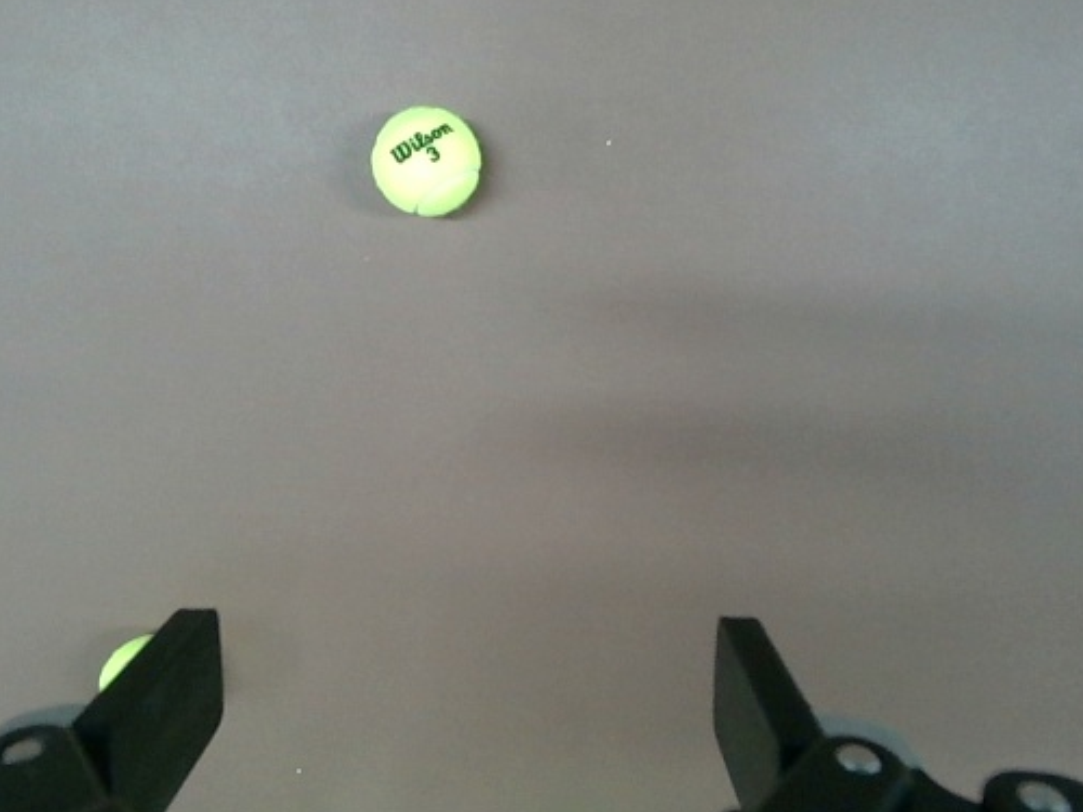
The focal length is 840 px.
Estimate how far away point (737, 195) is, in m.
0.582
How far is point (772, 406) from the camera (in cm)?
61.1
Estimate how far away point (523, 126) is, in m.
0.568
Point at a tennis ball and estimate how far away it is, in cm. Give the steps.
Pixel: (425, 154)
Opposite edges: (371, 161), (479, 161)
Size in pixels = 479 − 371 = 108 px
True size ≈ 6.7 cm
Depth = focal length × true size / size in pixels = 840 × 6.7 / 108 = 52.1 cm
